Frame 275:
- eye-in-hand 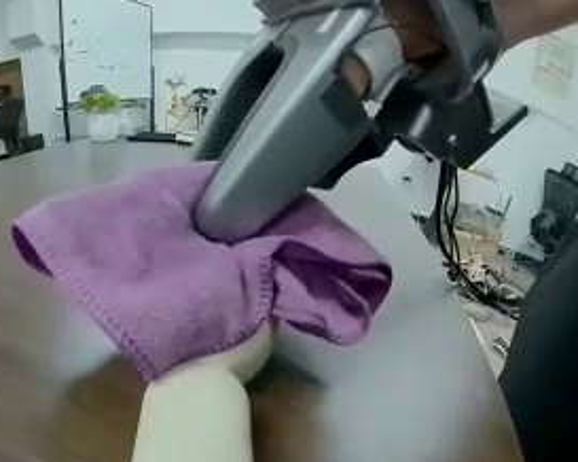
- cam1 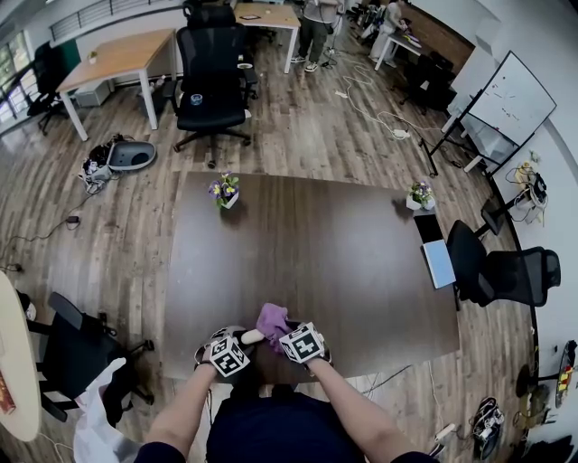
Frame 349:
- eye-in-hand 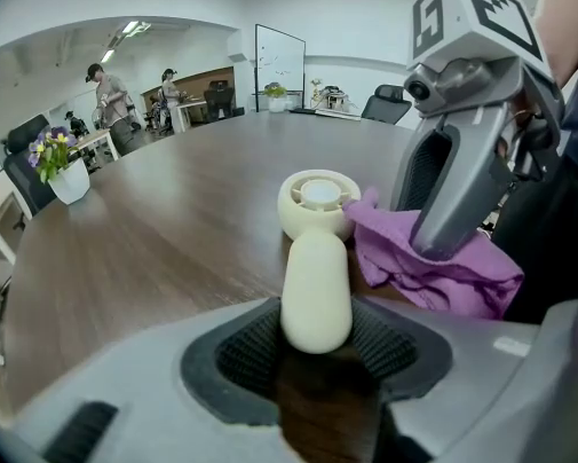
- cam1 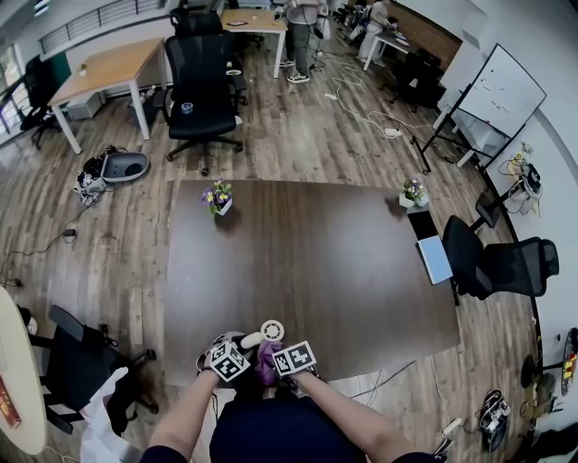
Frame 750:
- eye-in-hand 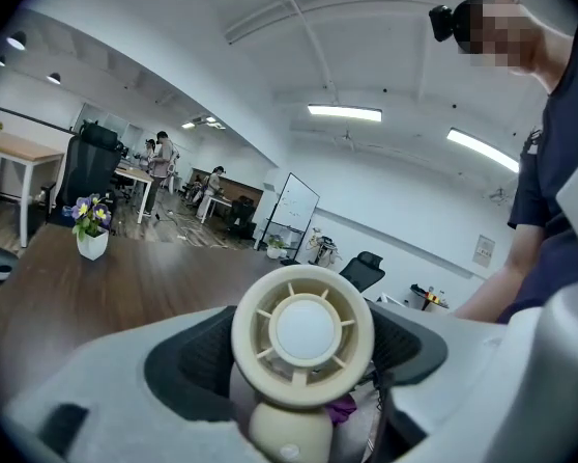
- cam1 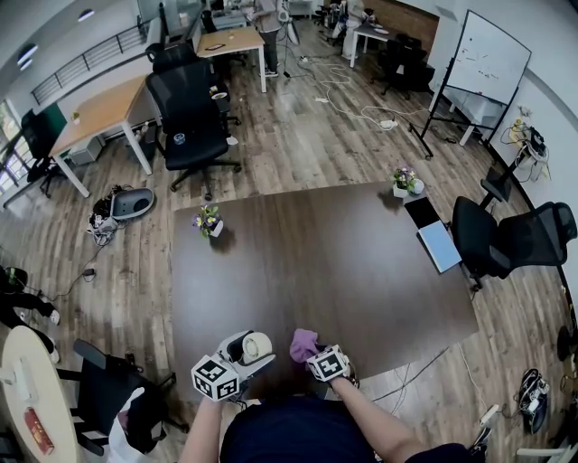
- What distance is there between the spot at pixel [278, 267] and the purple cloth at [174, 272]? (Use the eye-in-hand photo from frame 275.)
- 4cm
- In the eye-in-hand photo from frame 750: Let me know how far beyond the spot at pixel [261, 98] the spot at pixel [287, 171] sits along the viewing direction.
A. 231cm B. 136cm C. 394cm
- B
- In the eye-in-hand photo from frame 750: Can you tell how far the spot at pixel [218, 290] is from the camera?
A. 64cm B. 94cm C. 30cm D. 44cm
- D
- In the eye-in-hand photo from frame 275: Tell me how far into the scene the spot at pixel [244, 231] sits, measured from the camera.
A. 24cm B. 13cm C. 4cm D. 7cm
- B
